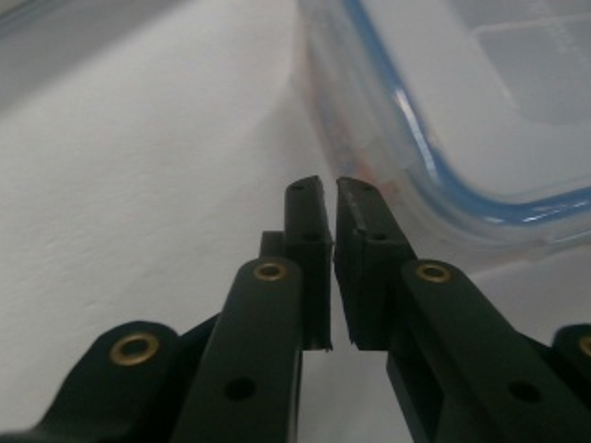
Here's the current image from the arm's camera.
- closer to viewer the point at [383, 419] vs the point at [276, 299]: point at [276, 299]
- the point at [43, 187] to the point at [84, 65] dist (inches): 2.3
- the point at [287, 61] range from camera (inches): 7.0
- lens-to-point at [84, 65] distance (inches): 6.6
